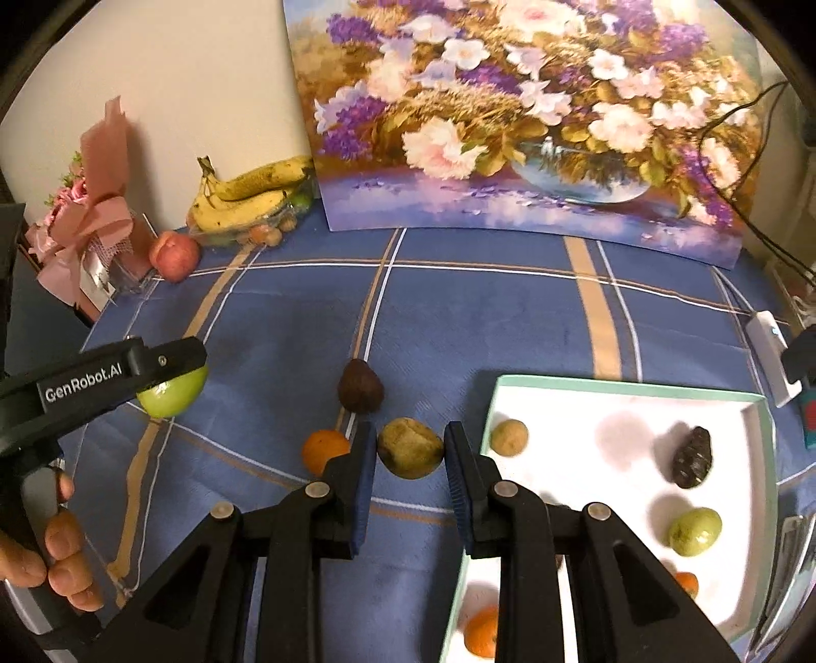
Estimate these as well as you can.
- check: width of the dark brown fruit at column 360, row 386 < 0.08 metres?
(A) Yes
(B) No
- A
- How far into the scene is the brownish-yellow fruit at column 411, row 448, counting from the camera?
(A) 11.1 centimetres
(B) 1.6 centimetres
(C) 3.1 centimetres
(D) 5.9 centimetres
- A
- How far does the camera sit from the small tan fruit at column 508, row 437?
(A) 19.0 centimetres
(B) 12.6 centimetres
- A
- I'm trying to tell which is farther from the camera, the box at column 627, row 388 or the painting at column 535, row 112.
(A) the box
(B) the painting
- B
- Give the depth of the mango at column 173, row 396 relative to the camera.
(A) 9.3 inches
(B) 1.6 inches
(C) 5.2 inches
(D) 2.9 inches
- C
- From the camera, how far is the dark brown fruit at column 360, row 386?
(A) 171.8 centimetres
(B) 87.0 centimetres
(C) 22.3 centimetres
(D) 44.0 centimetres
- C
